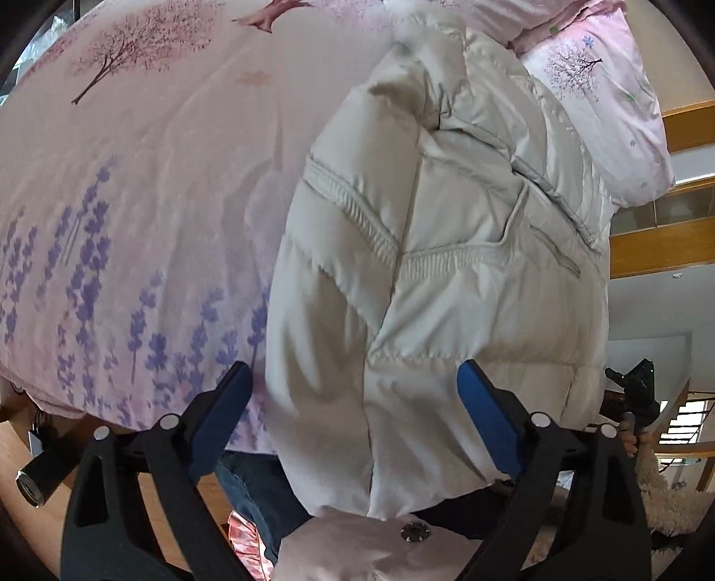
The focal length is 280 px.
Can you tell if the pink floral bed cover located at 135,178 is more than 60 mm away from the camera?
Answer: yes
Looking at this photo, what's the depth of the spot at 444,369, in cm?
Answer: 11.2 cm
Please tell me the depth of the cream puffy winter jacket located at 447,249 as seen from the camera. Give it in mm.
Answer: 119 mm
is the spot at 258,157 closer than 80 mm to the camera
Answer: no
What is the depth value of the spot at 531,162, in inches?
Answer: 6.9 in
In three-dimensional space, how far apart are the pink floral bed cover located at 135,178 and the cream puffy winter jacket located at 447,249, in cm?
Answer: 15.1 cm
